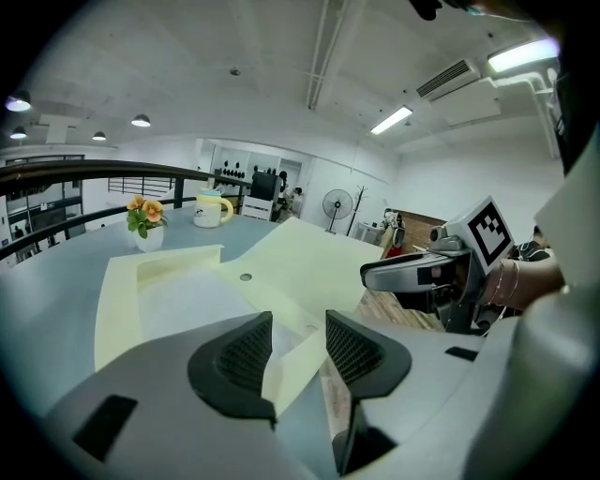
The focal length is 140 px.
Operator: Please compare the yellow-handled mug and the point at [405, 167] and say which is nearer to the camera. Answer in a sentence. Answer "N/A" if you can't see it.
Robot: It's the yellow-handled mug.
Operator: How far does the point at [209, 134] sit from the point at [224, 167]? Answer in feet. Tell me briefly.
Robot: Roughly 7 ft.
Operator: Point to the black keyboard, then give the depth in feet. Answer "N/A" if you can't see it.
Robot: N/A
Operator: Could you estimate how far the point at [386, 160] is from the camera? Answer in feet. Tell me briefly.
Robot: Approximately 11 ft.
